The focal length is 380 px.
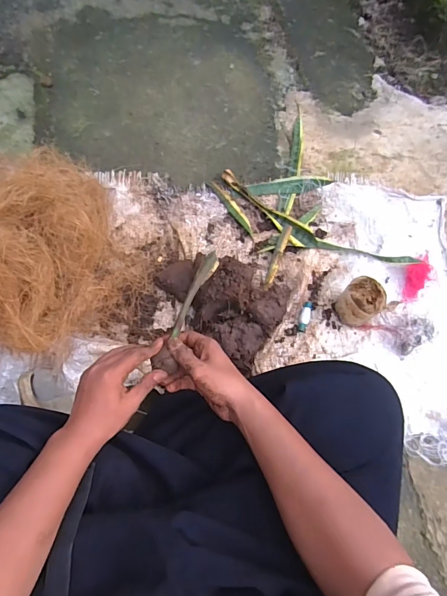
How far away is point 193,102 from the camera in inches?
34.25

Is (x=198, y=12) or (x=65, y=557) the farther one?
(x=198, y=12)

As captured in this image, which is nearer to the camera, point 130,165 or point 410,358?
point 410,358

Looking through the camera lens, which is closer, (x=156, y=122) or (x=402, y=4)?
(x=156, y=122)

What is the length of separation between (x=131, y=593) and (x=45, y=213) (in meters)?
0.55

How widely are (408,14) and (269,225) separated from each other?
0.71 meters

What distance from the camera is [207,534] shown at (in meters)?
0.38

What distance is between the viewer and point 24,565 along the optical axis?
346 mm

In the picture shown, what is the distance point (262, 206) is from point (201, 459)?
499 mm

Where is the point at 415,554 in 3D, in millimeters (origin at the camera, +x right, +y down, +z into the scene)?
(312, 416, 616)

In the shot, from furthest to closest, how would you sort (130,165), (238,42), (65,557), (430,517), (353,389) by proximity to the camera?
1. (238,42)
2. (130,165)
3. (430,517)
4. (353,389)
5. (65,557)

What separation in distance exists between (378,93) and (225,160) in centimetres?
42.4

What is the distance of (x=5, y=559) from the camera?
1.107ft

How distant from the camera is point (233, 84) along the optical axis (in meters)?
0.89

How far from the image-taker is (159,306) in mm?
713

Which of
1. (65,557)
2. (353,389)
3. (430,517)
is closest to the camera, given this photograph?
(65,557)

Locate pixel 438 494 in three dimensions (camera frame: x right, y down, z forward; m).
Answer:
(0.370, 0.337, 0.652)

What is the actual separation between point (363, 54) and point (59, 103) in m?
0.75

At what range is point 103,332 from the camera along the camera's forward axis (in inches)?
26.75

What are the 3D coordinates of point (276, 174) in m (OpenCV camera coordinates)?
(0.116, -0.268, 0.823)

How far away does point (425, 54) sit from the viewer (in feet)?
3.14

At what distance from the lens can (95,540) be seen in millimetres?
389

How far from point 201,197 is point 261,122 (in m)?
0.24
